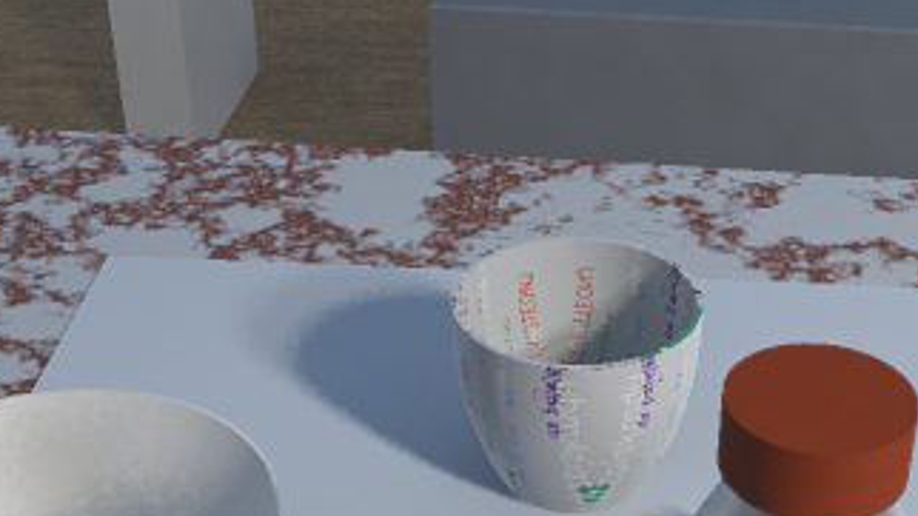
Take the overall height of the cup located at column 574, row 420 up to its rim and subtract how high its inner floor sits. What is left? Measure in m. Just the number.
0.057
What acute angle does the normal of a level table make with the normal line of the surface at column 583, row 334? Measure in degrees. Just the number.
78
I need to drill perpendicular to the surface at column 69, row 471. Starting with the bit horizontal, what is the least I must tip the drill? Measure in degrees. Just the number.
24
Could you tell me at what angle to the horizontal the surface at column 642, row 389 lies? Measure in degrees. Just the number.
88
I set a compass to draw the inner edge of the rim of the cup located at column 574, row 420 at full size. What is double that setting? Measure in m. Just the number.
0.068
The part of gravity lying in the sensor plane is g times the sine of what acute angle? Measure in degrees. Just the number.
60
